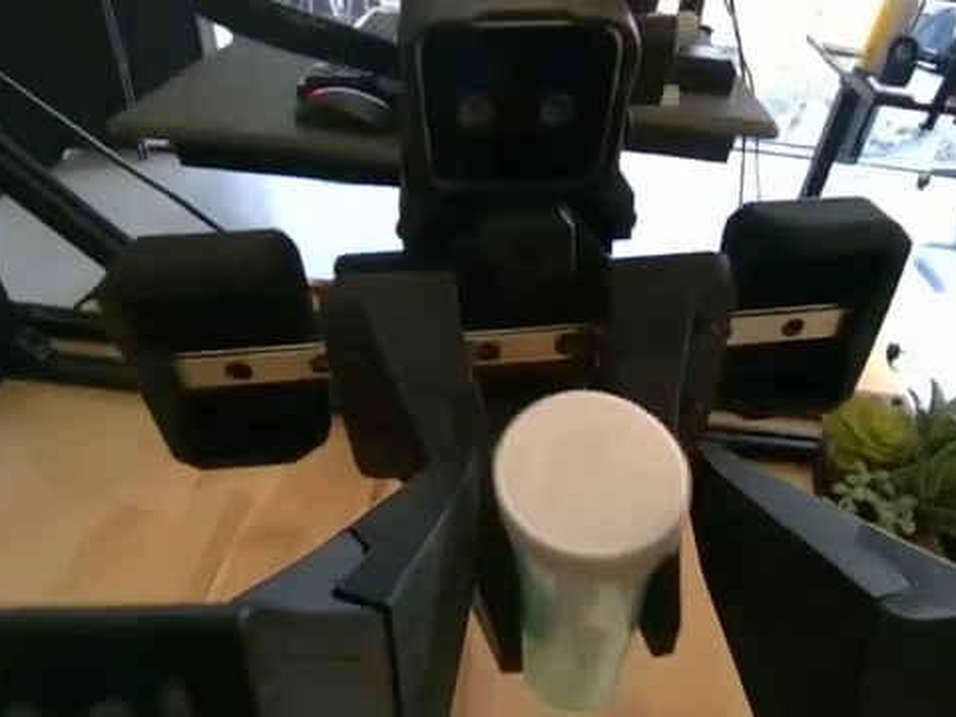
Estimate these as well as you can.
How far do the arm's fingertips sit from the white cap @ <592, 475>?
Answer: Close to 2.3 cm.
